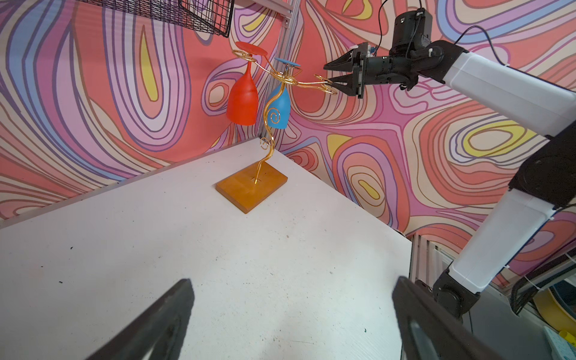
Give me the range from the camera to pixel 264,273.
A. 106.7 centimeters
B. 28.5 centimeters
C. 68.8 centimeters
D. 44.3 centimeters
D
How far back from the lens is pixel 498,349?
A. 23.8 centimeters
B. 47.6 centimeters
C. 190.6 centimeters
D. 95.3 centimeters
B
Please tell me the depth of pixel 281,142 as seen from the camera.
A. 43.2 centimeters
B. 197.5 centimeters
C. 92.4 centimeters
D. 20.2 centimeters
C
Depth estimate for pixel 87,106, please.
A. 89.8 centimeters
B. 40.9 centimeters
B
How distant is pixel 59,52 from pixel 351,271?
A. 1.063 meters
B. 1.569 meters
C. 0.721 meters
C
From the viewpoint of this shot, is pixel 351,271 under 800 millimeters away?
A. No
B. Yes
B
